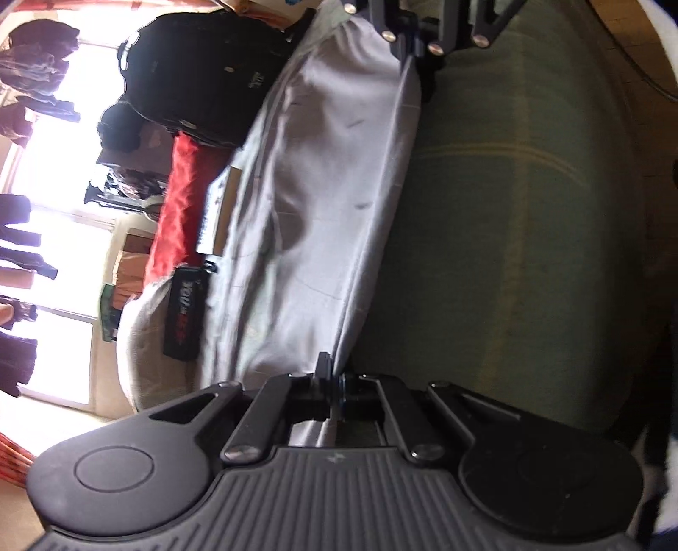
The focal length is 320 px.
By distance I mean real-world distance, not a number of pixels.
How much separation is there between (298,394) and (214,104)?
0.755 m

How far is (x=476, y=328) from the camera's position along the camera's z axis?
11.9cm

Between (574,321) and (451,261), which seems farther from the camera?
(451,261)

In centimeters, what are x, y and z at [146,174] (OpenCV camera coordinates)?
(-110.5, -64.6, 151.8)

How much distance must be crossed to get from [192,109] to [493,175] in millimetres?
752

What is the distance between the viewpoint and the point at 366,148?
0.669 ft

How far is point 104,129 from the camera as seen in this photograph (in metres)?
1.345

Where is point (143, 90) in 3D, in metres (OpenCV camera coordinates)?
(-0.472, -0.480, 0.557)

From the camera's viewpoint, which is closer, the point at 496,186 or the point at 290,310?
the point at 496,186

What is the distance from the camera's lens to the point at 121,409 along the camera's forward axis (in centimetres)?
205.7

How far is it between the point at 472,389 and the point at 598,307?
6.0cm

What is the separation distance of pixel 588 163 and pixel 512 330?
78 millimetres

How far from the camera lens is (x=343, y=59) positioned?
10.97 inches

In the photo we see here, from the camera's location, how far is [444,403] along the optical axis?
3.14 inches

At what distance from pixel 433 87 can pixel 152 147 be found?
1959mm

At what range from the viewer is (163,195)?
182.3 cm

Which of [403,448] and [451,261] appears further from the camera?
[451,261]

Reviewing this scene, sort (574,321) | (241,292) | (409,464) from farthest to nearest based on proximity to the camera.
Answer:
(241,292)
(574,321)
(409,464)

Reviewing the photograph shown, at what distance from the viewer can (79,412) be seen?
6.018 ft

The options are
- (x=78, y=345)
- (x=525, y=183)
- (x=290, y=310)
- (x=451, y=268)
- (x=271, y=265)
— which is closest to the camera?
(x=525, y=183)

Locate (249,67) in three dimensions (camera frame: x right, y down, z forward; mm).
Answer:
(-198, -500, 578)

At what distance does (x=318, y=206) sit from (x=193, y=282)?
0.504 meters

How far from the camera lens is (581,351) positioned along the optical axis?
0.087 m
